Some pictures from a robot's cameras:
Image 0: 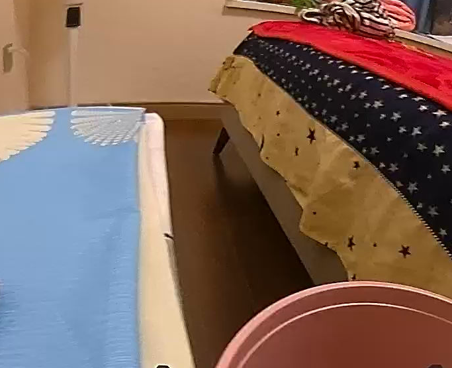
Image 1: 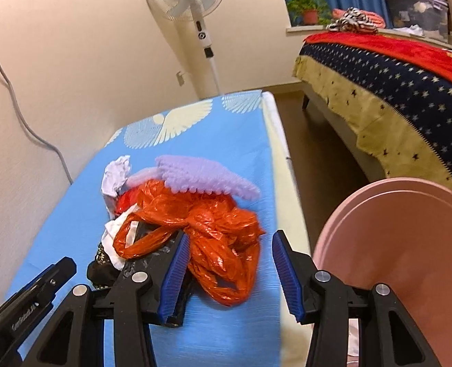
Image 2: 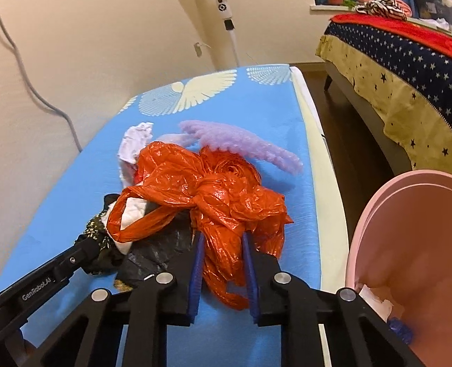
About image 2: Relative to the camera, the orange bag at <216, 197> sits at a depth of 12.7 cm.
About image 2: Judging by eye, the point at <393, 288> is 28.6 cm from the camera.
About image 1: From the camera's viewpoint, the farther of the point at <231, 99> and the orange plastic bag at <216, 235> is the point at <231, 99>.
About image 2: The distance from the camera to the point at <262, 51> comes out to 125.7 cm.
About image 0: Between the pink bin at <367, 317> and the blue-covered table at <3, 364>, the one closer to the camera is the blue-covered table.
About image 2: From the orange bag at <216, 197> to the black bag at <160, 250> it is 5.2 cm.
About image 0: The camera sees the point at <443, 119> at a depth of 34.1 cm.
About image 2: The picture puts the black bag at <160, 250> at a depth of 13.2 cm.
